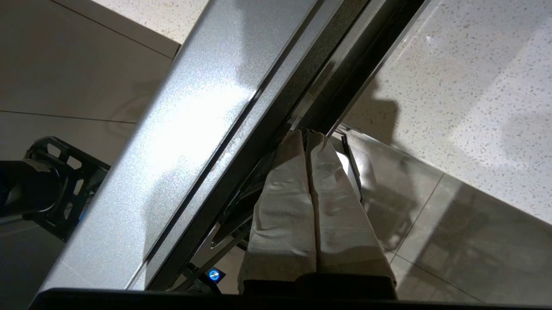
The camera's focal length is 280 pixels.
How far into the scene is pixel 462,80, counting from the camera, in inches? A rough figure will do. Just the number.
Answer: 12
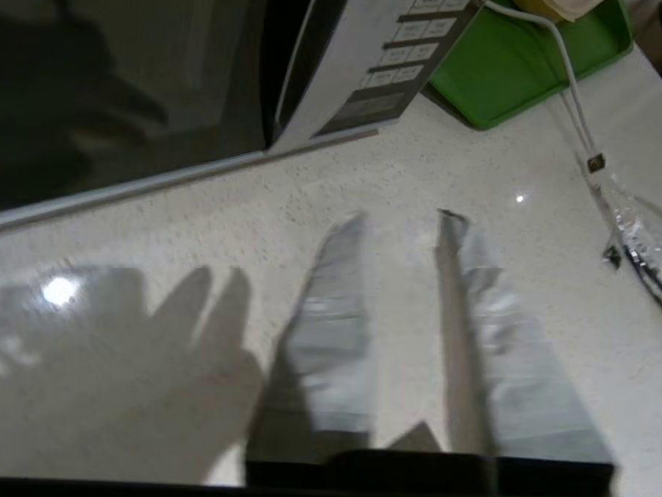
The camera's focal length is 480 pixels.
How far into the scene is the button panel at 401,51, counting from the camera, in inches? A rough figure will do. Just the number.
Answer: 10
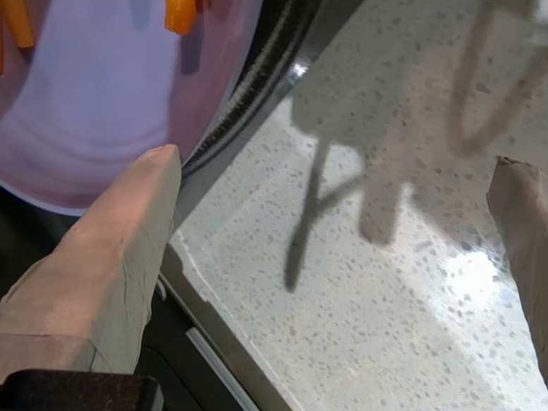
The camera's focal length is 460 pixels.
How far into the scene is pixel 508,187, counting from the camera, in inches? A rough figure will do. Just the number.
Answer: 5
